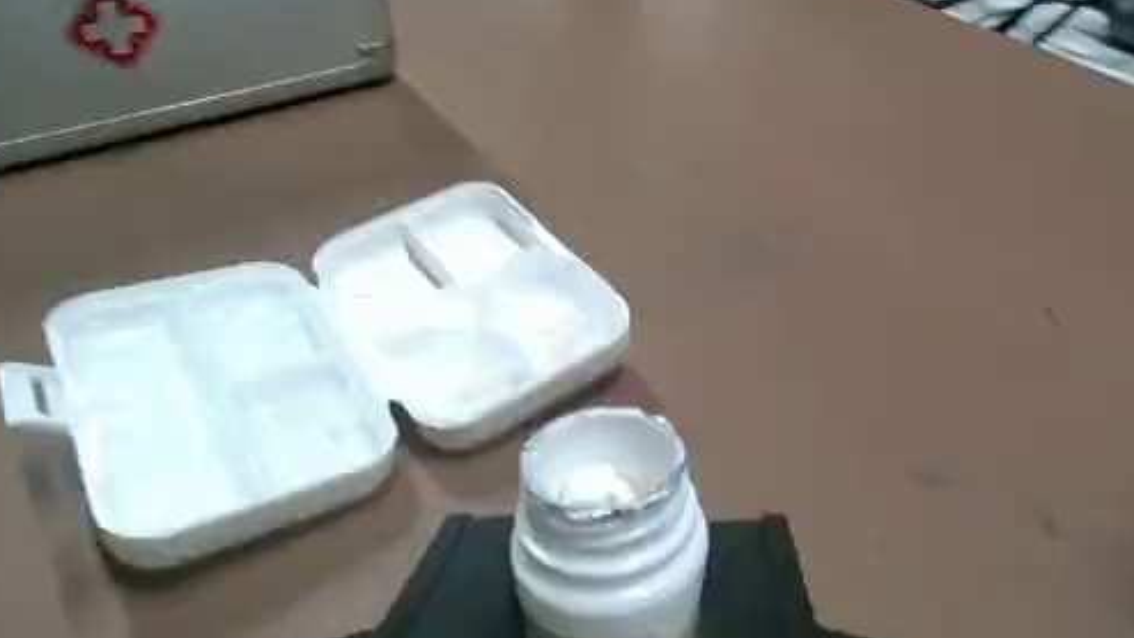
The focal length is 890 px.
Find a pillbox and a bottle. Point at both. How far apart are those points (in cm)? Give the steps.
Pillbox: pixel (311, 375), depth ≈ 26.9 cm
Bottle: pixel (600, 607), depth ≈ 11.6 cm
Gap in the image plane ≈ 10.1 cm
Depth gap = 26.9 - 11.6 = 15.3 cm
Straight-line distance = sqrt(gap in the image plane^2 + depth gap^2) = sqrt(10.1^2 + 15.3^2) = 18.3 cm
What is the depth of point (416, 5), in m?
0.56
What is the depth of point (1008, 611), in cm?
22.6
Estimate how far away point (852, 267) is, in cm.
34.8
